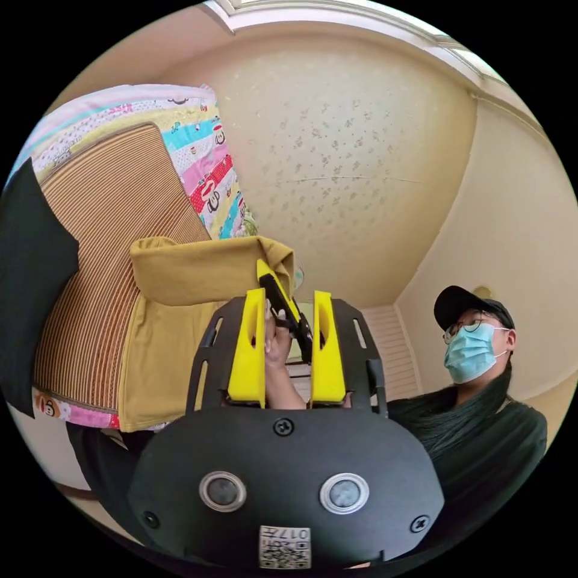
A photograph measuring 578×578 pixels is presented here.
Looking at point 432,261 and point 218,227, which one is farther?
point 432,261

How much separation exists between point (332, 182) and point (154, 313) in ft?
5.87

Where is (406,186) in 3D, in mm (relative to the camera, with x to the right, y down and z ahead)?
(1319, -1264, 1463)

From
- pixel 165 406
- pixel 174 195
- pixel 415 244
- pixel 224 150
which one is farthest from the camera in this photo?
pixel 415 244

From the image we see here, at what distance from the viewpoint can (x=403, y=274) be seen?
2.69 m

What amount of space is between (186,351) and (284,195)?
1596 mm

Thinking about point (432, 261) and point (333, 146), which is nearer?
point (333, 146)

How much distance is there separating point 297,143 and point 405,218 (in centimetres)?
163.2

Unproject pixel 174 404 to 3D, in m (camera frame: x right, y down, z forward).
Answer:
(-0.427, 0.397, 0.447)

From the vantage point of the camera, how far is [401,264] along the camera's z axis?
2.48 m

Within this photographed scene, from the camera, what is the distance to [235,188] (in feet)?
4.21

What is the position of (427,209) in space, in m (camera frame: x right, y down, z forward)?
(1.807, -1.148, 1.658)

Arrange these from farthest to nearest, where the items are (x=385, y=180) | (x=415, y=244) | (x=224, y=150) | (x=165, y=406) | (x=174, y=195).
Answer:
1. (x=415, y=244)
2. (x=385, y=180)
3. (x=224, y=150)
4. (x=174, y=195)
5. (x=165, y=406)

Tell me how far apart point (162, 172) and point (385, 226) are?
7.606 feet

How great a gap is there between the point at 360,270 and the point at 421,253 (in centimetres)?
113.0

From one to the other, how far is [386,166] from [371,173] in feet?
0.68

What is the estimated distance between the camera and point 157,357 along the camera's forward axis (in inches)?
17.68

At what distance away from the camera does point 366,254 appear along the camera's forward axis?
2304mm

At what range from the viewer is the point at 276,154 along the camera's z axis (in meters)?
1.19

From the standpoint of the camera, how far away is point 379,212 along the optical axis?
5.784 feet

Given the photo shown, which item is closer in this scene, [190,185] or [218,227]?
[190,185]

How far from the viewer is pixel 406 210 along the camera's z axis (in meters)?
1.72

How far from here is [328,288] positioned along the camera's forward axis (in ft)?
8.96
